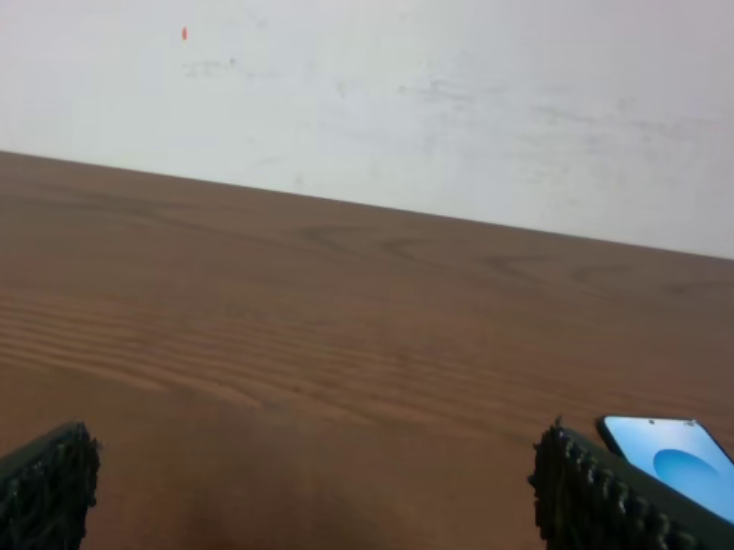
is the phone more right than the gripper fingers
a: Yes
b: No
a
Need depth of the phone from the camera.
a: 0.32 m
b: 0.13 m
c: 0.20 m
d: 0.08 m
a
